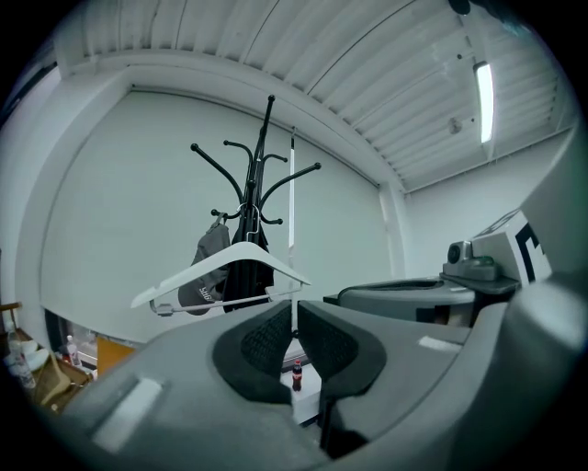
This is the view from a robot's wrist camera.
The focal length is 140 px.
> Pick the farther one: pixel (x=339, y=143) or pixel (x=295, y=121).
That would be pixel (x=339, y=143).
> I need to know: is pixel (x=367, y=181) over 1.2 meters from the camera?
Yes.
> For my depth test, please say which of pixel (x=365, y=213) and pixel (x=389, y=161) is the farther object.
The farther one is pixel (x=389, y=161).
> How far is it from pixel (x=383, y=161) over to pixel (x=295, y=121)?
Around 1.58 meters.
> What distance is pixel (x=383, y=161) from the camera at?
Roughly 1.87 meters from the viewpoint.
